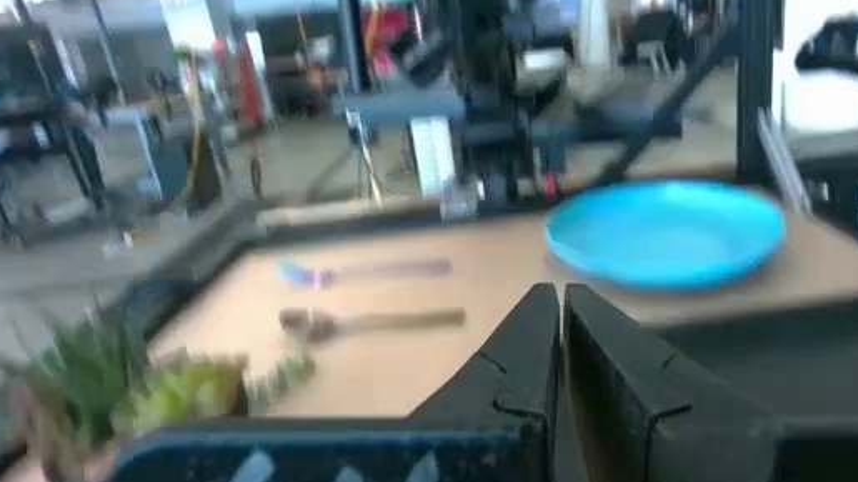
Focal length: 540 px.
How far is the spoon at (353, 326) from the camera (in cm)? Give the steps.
Actual span ≈ 18.1 cm
Edge pixels: (282, 326), (460, 326)
Span in the image = 460 − 282 = 178 px
Depth = focal length × actual span ÷ span in the image = 540 × 18.1 ÷ 178 = 54.9 cm
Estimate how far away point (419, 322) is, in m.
0.536
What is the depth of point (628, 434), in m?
0.064
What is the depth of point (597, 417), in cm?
7.8
